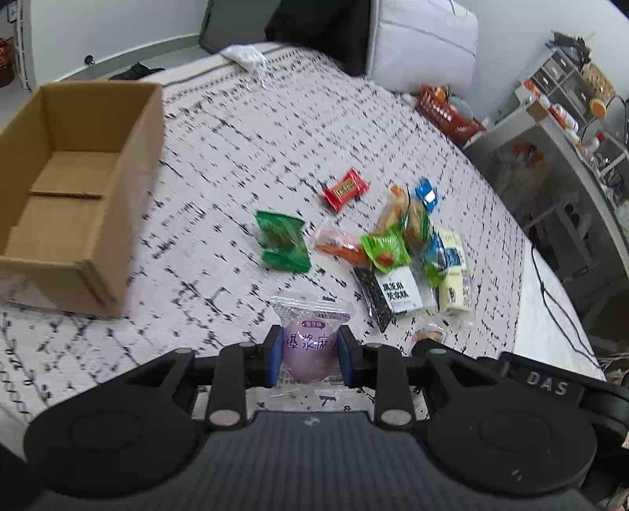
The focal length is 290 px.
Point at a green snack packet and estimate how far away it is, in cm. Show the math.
Location: (285, 252)
Opposite edges: (279, 214), (288, 270)
Size in pixels = sqrt((288 - 279)^2 + (270 - 214)^2) = 57 px
Actual size ≈ 5.3 cm
Distance from the camera = focal length * actual size / size in pixels = 290 * 5.3 / 57 = 27.0 cm
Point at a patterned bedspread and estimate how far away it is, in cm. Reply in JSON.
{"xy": [241, 151], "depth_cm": 33.3}
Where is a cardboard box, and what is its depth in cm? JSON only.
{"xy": [79, 153], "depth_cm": 24.6}
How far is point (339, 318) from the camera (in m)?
0.153
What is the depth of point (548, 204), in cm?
70.0
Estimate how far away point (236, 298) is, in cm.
25.1
